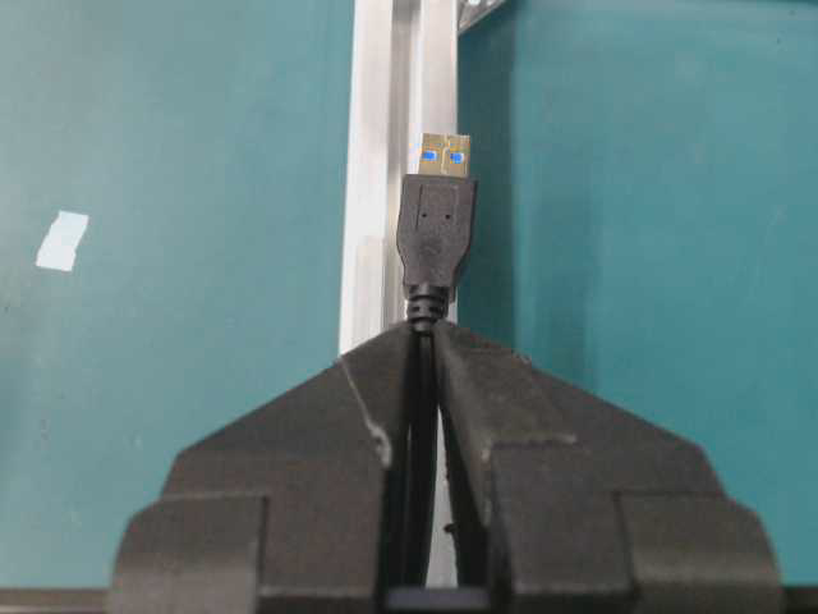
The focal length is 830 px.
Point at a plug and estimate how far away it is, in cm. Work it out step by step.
Position in the image: (436, 220)
Edge pixels: (398, 229), (471, 237)
Size in pixels = √((471 - 398)² + (237 - 229)²) = 73 px
Physical size ≈ 1.4 cm
Distance = focal length × physical size / size in pixels = 830 × 1.4 / 73 = 15.9 cm
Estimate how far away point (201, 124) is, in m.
0.25
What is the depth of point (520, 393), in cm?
10.0
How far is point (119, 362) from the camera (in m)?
0.23
